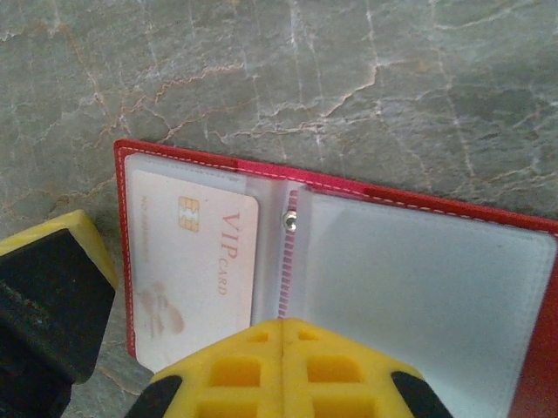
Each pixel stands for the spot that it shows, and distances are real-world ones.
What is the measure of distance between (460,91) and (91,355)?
15.1cm

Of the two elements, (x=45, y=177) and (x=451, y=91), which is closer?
(x=451, y=91)

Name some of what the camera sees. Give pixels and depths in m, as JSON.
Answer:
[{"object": "card holder", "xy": [418, 279], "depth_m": 0.090}, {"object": "credit cards", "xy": [196, 261], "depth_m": 0.127}]

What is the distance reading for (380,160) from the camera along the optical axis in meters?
0.092

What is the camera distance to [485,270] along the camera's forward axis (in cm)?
8.1

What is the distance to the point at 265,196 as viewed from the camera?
0.108 metres

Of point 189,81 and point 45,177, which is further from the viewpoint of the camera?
point 45,177

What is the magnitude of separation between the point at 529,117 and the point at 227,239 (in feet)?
0.297

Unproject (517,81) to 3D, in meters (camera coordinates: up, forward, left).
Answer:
(0.027, 0.074, -0.051)

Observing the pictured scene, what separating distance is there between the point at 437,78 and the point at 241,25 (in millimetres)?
60

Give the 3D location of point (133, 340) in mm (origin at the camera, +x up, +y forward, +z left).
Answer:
(-67, 167, 73)

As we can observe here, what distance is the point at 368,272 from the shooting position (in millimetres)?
96

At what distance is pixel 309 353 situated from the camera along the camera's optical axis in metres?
0.071

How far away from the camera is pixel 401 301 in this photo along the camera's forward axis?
0.306 ft

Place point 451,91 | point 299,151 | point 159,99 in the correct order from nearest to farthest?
point 451,91 < point 299,151 < point 159,99

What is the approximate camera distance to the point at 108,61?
0.442 feet

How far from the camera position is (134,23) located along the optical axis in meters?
0.124

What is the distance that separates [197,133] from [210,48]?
0.094 feet
